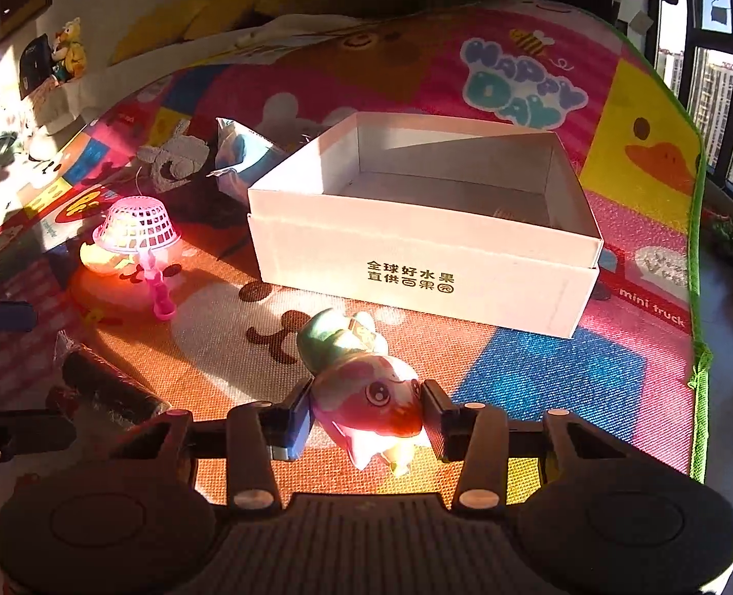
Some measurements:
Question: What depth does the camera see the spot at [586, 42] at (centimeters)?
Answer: Roughly 32.0 centimeters.

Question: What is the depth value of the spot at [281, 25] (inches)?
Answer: Roughly 28.5 inches.

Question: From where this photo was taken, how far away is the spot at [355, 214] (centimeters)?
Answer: Roughly 19.4 centimeters.

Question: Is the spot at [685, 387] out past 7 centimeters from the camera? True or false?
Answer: True.

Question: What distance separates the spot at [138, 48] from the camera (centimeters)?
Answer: Roughly 95.9 centimeters.

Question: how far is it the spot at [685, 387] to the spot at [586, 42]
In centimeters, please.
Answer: Roughly 39.1 centimeters.

